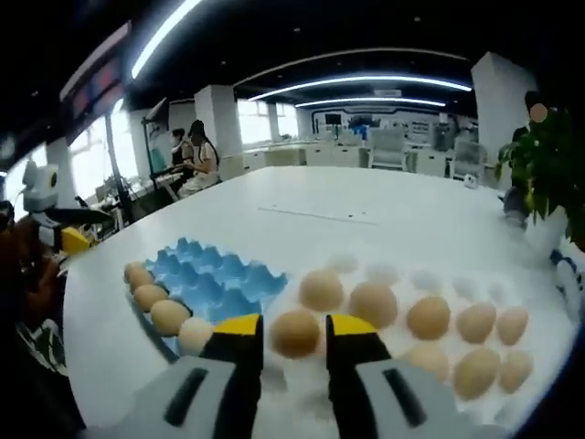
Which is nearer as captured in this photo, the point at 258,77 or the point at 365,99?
the point at 258,77

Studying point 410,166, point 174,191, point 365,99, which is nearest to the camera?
point 174,191

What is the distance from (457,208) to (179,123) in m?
5.107

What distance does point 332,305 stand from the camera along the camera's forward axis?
0.505 feet

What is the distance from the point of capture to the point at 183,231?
1.348ft

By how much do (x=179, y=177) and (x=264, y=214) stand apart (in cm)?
210.1

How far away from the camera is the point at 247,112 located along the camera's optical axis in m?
4.871

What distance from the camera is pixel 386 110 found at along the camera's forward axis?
5301mm

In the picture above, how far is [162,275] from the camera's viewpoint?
0.199 meters

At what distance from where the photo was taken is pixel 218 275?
0.709 ft

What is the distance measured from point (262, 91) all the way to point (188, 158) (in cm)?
373.5

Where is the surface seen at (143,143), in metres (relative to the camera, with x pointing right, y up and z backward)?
(-3.327, 1.839, -2.946)

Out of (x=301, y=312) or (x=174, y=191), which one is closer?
(x=301, y=312)

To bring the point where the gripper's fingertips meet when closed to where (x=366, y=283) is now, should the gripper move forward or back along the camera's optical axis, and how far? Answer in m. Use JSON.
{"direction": "forward", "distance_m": 0.022}

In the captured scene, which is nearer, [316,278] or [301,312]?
[301,312]

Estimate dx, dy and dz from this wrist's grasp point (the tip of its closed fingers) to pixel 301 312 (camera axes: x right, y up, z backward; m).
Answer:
(-0.006, -0.012, -0.013)

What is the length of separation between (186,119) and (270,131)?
113.35 inches

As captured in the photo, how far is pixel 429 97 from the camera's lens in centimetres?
391.7

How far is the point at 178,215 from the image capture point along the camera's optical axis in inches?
20.74

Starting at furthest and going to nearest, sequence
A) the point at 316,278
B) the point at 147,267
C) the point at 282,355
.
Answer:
the point at 147,267 > the point at 316,278 > the point at 282,355

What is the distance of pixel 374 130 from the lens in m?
2.019

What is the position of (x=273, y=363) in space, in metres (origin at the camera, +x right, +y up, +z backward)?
(-0.016, -0.100, -0.113)

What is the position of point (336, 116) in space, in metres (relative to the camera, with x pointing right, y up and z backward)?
(1.247, 3.287, -4.968)

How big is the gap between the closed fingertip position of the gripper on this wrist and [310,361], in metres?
0.044

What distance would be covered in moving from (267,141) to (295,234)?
20.148ft

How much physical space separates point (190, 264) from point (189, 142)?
2748 millimetres

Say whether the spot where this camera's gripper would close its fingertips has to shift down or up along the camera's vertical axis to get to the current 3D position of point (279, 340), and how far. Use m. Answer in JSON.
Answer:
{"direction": "down", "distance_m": 0.030}
